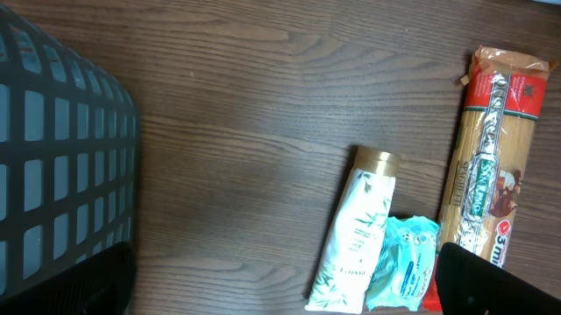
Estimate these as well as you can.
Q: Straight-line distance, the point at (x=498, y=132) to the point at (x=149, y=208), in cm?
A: 41.5
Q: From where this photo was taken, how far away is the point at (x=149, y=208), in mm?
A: 337
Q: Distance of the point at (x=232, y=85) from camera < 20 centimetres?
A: Nope
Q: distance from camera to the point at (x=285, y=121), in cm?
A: 33.8
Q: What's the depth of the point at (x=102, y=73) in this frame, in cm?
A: 25.0
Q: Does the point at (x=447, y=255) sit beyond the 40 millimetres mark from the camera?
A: Yep
